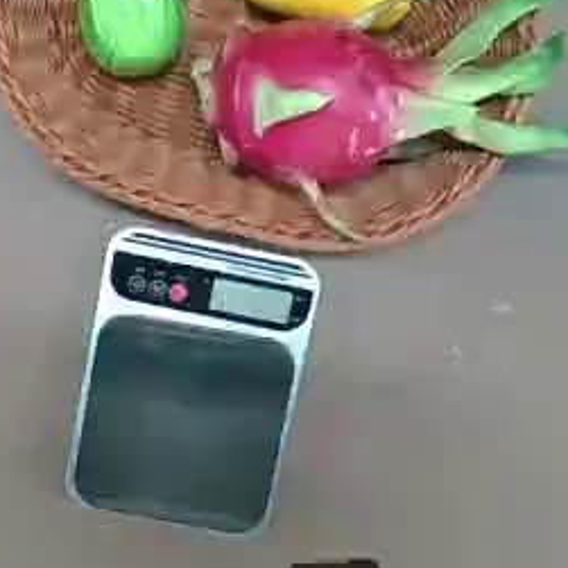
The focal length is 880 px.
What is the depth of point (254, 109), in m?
0.495
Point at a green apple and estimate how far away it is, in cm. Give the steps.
Location: (130, 12)
Edge pixels: (80, 13), (186, 13)
Size in pixels = 186 - 80 = 106 px
True size ~ 6.5 cm
Depth = focal length * true size / size in pixels = 880 * 6.5 / 106 = 54.0 cm
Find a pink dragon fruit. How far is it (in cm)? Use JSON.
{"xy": [311, 105], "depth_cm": 47.7}
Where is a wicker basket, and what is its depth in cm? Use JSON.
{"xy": [37, 91], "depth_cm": 57.2}
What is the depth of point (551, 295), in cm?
61.5
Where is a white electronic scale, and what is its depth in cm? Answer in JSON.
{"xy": [186, 394], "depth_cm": 61.2}
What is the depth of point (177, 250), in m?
0.601
